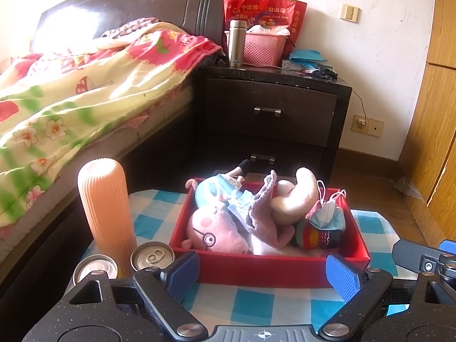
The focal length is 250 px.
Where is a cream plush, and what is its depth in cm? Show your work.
Location: (295, 199)
Opposite edges: (271, 211), (317, 183)
Size in pixels = sqrt((317 - 271)**2 + (211 - 183)**2) = 54 px
Physical size ~ 7.4 cm
Depth = focal length * physical size / size in pixels = 250 * 7.4 / 54 = 34.3 cm
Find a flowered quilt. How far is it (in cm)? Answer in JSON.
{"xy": [65, 108], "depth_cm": 35.4}
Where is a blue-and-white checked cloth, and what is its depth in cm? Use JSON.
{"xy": [252, 302], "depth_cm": 33.4}
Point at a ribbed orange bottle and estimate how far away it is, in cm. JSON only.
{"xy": [105, 204], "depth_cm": 22.8}
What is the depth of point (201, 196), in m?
0.40
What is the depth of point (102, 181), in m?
0.22
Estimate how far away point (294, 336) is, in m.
0.06
